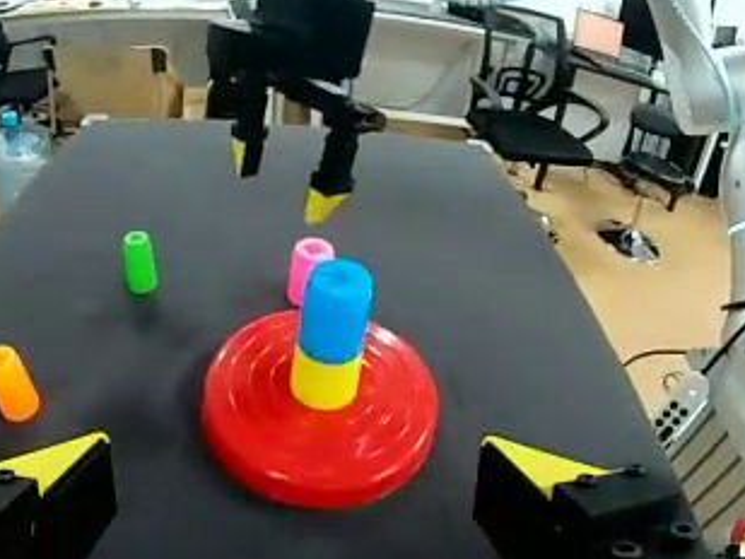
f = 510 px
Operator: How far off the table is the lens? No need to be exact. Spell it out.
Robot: thirty centimetres
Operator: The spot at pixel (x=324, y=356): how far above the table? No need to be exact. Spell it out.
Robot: eight centimetres
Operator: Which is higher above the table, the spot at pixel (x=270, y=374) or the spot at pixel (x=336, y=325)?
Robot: the spot at pixel (x=336, y=325)
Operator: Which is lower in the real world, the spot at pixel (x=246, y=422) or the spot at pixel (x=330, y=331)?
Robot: the spot at pixel (x=246, y=422)
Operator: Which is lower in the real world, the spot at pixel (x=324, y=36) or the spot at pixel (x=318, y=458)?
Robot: the spot at pixel (x=318, y=458)
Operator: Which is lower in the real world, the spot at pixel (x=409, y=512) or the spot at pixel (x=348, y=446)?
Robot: the spot at pixel (x=409, y=512)
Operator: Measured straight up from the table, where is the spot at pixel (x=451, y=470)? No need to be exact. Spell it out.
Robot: zero centimetres
